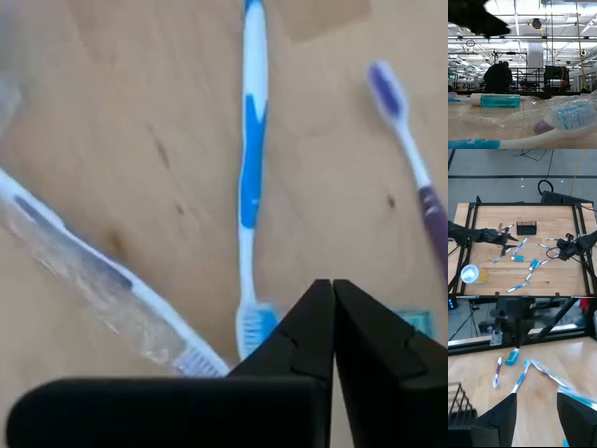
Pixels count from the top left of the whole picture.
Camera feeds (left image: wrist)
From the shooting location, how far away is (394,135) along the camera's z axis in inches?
7.71

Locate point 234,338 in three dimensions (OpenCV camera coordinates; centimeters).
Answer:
(0.6, 5.2, 18.6)

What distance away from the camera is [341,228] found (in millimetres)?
191

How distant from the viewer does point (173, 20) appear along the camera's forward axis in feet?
0.672

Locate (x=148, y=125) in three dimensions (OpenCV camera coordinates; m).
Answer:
(-0.034, -0.047, 0.199)

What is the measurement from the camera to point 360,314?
7.8 cm

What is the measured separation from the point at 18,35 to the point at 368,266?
0.198 metres

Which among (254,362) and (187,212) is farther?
(187,212)

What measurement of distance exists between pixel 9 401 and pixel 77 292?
52 mm

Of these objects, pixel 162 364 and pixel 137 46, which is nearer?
pixel 162 364

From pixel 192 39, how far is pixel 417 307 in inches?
6.84

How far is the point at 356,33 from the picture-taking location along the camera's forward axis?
20.3 cm

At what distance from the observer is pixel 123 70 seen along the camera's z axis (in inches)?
7.96

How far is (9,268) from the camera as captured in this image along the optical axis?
0.633 ft

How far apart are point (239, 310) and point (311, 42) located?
13.9 cm

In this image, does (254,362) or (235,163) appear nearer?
(254,362)

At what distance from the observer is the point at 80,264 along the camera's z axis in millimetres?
188
